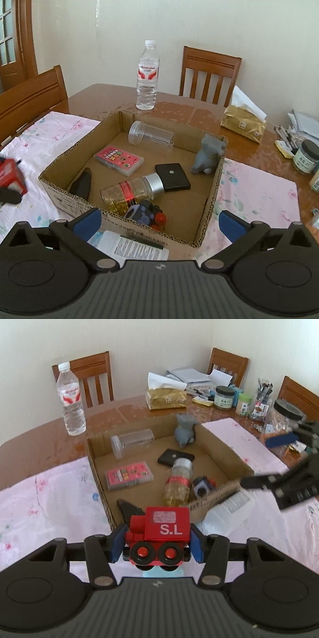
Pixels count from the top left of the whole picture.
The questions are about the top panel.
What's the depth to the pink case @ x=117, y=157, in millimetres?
351 millimetres
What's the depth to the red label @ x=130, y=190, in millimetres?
257 millimetres
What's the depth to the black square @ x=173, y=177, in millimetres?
325 millimetres
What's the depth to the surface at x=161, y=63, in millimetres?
1206 millimetres
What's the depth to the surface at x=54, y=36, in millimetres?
1274 millimetres
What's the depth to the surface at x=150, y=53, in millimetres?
455 millimetres
